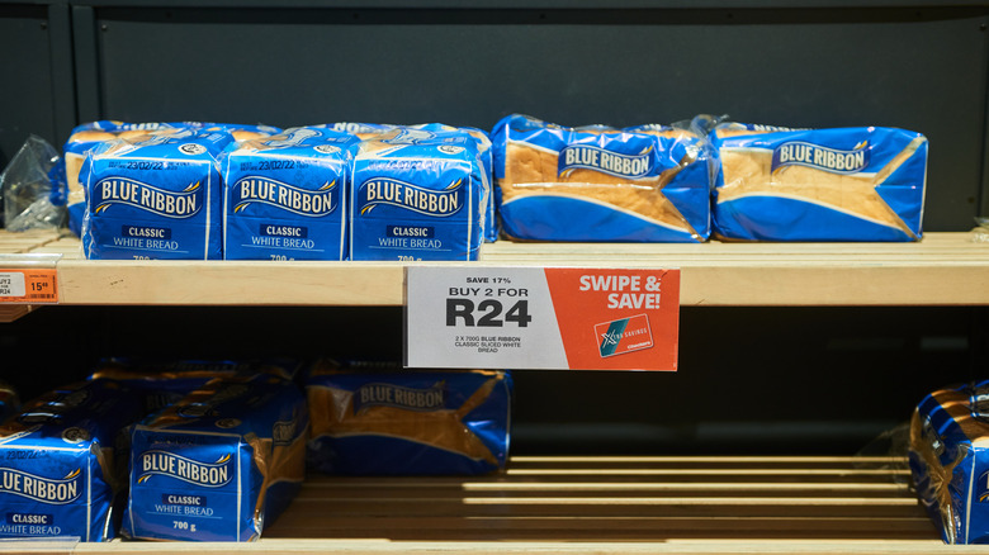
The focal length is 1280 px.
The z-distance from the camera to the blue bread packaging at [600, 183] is 1.23 meters.
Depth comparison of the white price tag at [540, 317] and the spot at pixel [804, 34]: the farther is the spot at pixel [804, 34].
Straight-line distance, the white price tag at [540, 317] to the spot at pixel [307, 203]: 0.22 meters.
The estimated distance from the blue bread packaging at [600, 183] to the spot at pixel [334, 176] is 0.28 meters.
